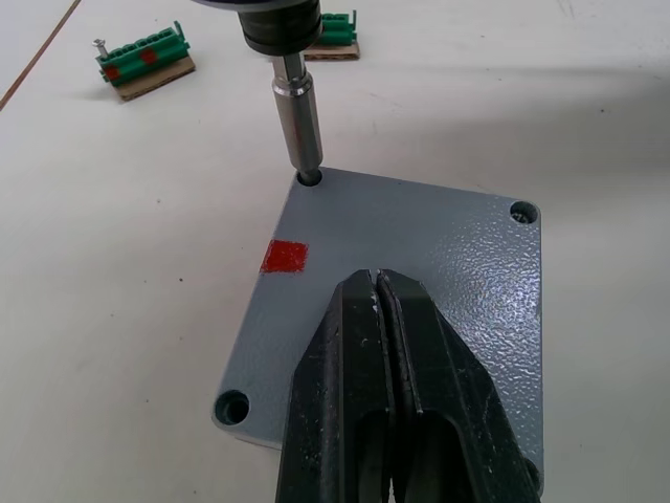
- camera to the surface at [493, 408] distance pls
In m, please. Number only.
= 0.06
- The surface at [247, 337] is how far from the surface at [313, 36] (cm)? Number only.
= 7
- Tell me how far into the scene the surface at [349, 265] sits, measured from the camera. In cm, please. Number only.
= 11
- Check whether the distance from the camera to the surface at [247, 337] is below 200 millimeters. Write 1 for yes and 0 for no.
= 1
